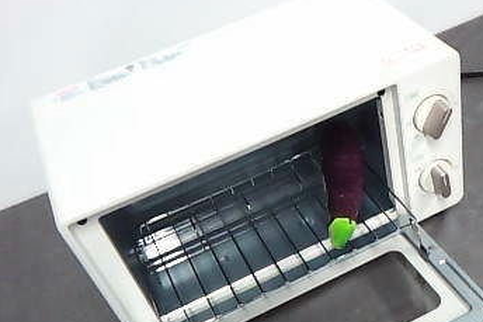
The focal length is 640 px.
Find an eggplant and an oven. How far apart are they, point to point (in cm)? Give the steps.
Eggplant: at (341, 144), depth: about 61.6 cm
Oven: at (186, 156), depth: about 51.1 cm
Gap in the image plane: about 13.1 cm
Depth gap = 61.6 - 51.1 = 10.5 cm
Distance = sqrt(gap in the image plane^2 + depth gap^2) = sqrt(13.1^2 + 10.5^2) = 16.8 cm
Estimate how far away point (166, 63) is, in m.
0.628
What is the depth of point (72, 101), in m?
0.610
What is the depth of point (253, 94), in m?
0.556
